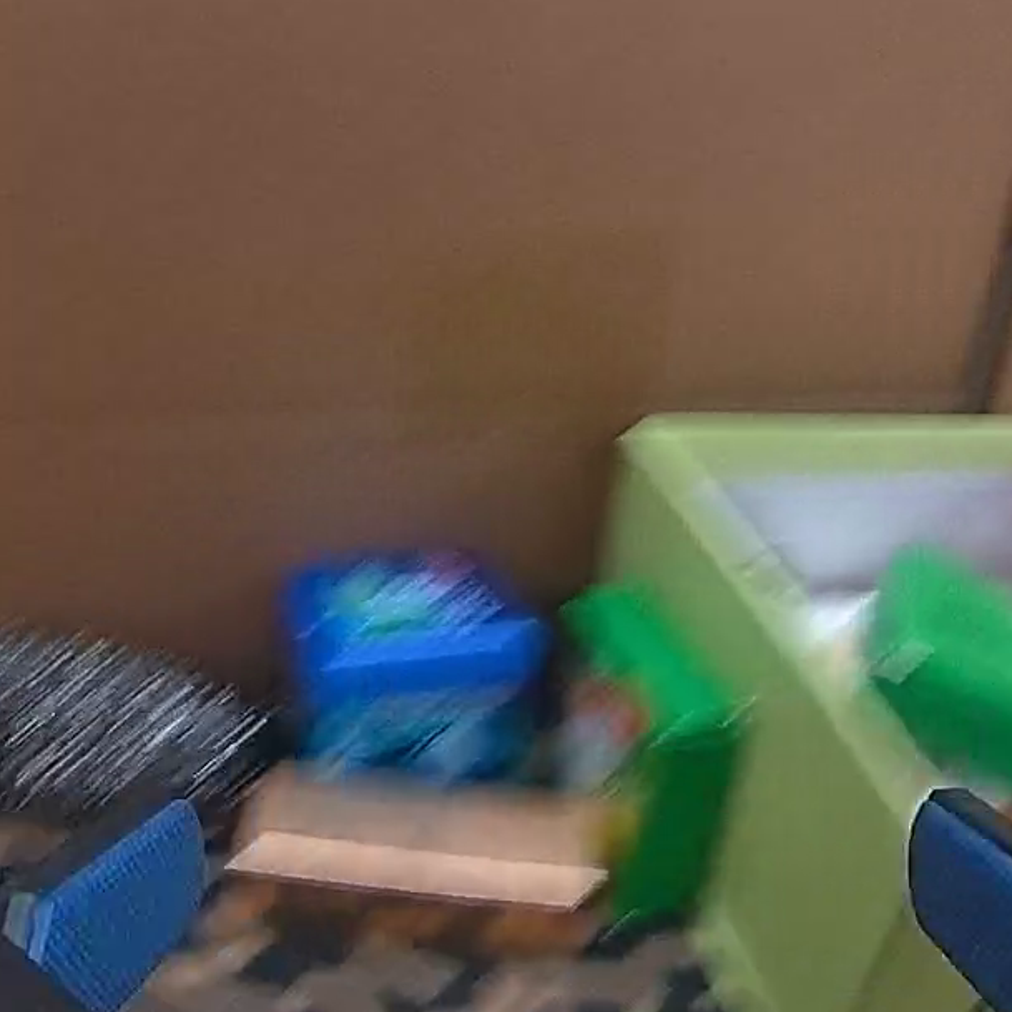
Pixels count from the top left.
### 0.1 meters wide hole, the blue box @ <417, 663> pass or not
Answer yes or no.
yes

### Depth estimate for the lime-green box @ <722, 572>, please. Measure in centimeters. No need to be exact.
Roughly 28 centimeters.

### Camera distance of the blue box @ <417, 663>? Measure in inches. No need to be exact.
Maybe 11 inches.

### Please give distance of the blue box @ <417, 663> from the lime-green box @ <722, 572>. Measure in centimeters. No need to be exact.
Around 7 centimeters, point to point.

